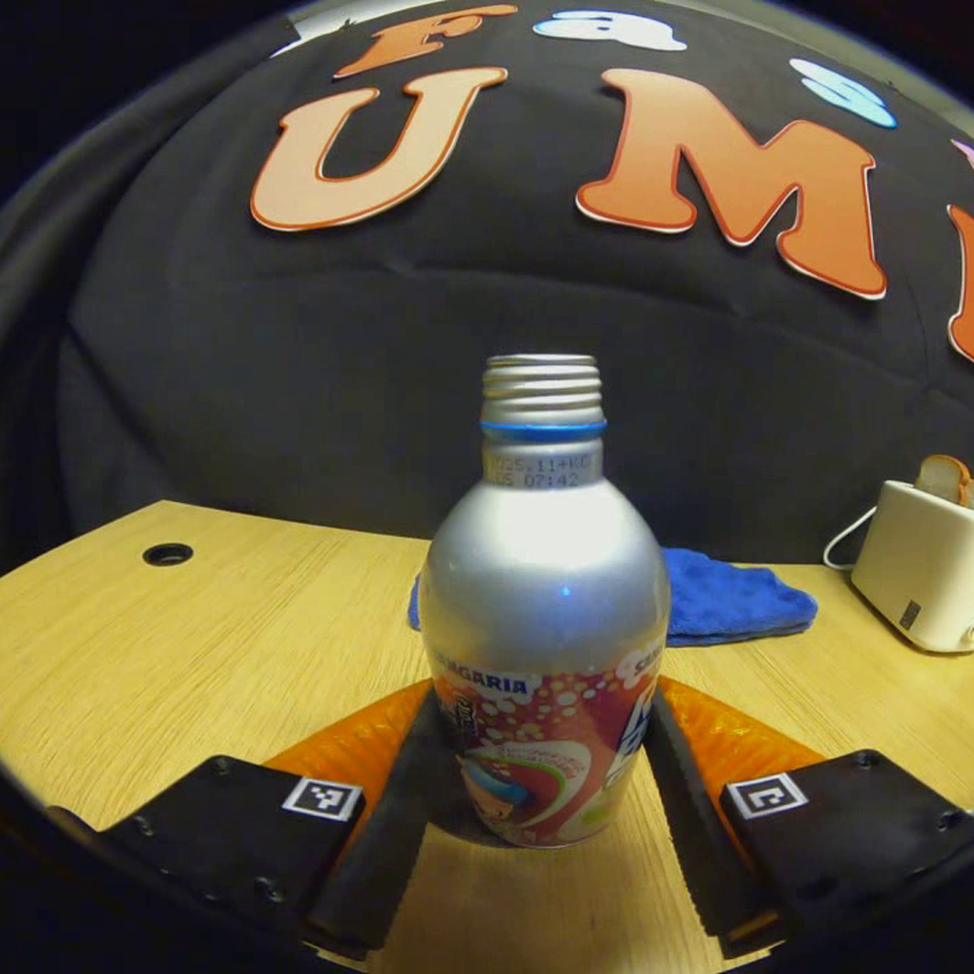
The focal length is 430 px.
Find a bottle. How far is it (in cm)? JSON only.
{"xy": [544, 576], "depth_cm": 8.5}
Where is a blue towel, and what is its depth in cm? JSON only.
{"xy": [736, 604], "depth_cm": 35.8}
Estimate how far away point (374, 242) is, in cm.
38.8
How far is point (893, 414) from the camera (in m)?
0.44
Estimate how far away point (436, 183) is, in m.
0.36
